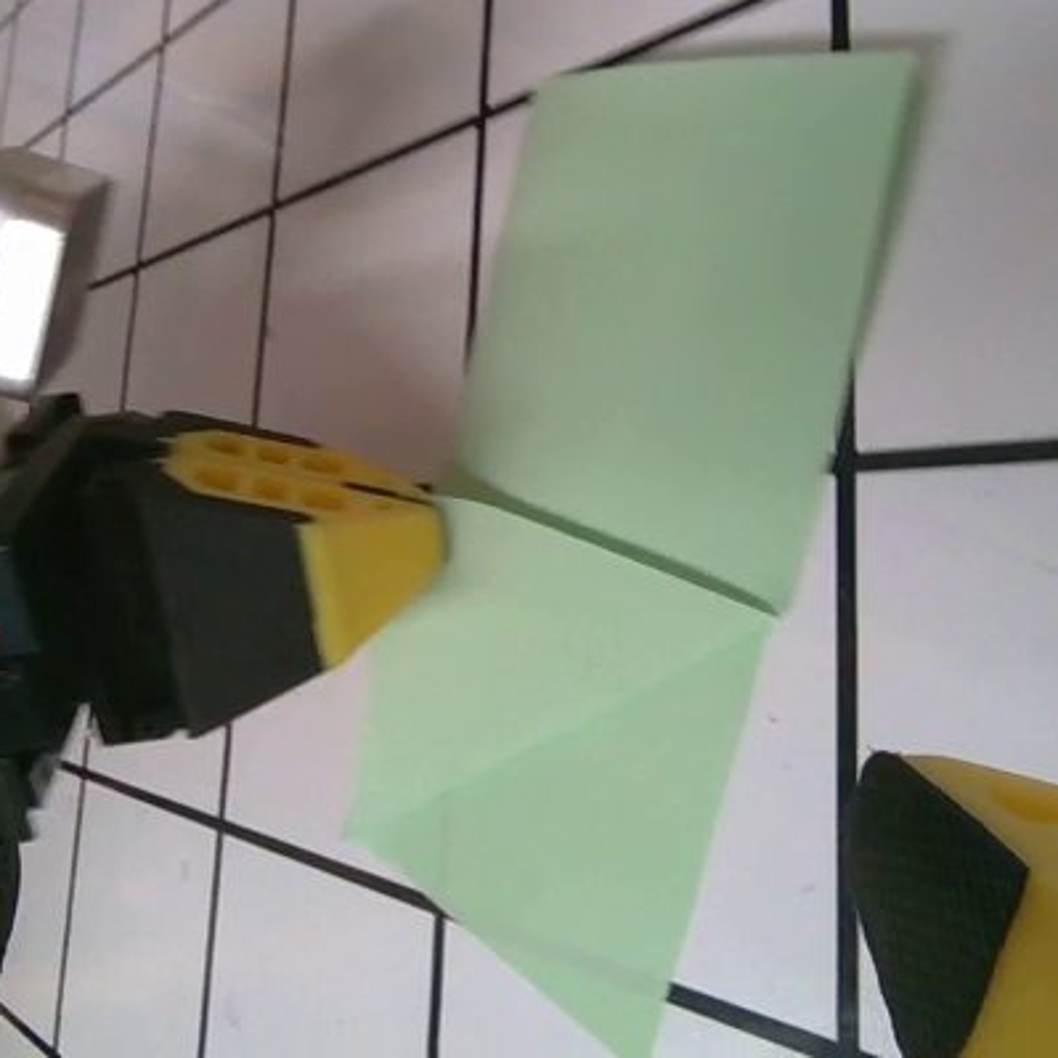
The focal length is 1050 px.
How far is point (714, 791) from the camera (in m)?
0.20
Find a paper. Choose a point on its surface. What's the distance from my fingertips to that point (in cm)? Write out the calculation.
Where the fingertips would meet: pixel (433, 819), depth: about 9.3 cm
Paper: pixel (690, 247), depth: about 22.2 cm
Forward = object depth - fingertip depth = 22.2 - 9.3 = 12.9 cm
Right of the fingertips: about 5.8 cm
Down from the fingertips: about -7.4 cm
Total distance = sqrt(forward^2 + right^2 + down^2) = sqrt(12.9^2 + 5.8^2 + (-7.4)^2) = 16.0 cm
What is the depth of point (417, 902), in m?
0.25
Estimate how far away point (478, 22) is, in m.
0.29
